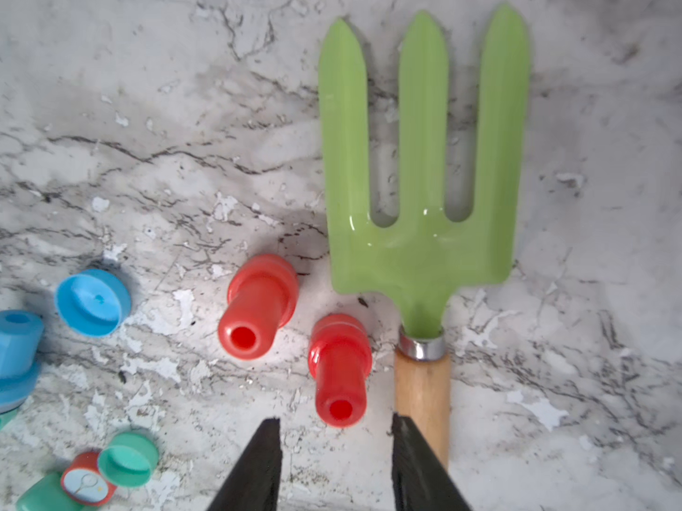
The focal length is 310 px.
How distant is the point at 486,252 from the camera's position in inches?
4.88

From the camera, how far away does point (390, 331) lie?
0.460 ft

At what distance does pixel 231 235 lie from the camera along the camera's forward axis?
12.4cm

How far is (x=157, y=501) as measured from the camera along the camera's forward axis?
0.17 metres

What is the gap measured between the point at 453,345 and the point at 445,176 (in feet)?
0.23

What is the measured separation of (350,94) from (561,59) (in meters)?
0.07

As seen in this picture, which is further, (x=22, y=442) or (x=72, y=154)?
(x=22, y=442)

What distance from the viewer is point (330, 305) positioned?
13.6 centimetres

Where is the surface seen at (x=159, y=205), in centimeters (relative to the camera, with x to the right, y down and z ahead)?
(-7.1, -1.8, 12.0)

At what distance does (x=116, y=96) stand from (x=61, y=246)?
62 mm

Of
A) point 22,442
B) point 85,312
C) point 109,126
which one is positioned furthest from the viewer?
point 22,442

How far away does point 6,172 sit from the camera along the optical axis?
114mm

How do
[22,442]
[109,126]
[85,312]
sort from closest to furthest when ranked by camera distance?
[109,126]
[85,312]
[22,442]

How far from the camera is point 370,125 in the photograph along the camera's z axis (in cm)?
11.4

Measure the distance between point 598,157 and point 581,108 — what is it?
0.02 meters

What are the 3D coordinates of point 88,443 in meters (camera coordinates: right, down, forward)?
(-0.130, 0.090, 0.155)

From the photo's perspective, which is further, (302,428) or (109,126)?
(302,428)

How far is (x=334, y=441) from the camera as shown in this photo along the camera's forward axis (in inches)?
6.25

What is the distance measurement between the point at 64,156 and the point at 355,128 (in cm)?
10.8

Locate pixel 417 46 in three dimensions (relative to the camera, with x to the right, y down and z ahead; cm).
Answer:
(2.5, -6.4, 10.5)

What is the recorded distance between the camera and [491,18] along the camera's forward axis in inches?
4.15

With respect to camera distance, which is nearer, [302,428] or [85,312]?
[85,312]

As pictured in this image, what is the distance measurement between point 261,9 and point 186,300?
106 mm
